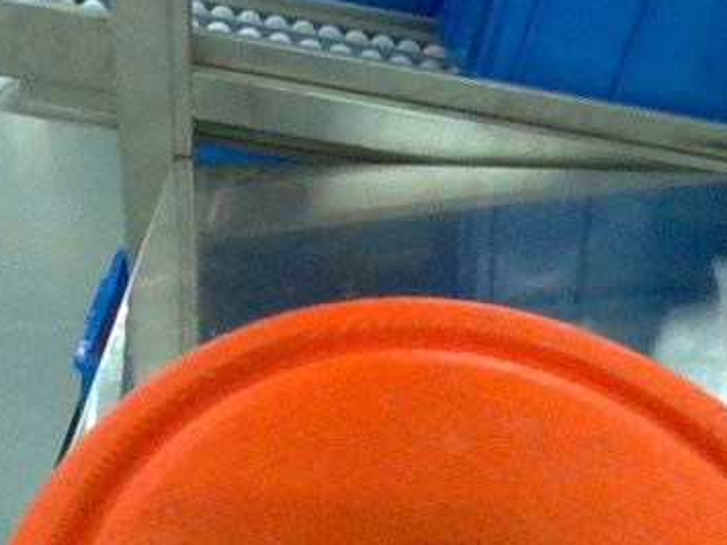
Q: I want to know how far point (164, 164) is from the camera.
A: It's 74.2 cm away.
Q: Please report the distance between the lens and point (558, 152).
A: Point (558, 152) sits about 80.2 cm away.
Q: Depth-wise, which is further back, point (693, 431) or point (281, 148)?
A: That would be point (281, 148).
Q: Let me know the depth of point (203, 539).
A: Somewhere near 7.2 cm.
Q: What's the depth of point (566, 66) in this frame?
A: 86.3 cm from the camera.
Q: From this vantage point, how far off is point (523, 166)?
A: Somewhere near 80.4 cm.
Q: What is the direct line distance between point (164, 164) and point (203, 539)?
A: Around 70.2 cm.
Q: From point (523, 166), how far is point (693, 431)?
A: It comes to 73.8 cm.
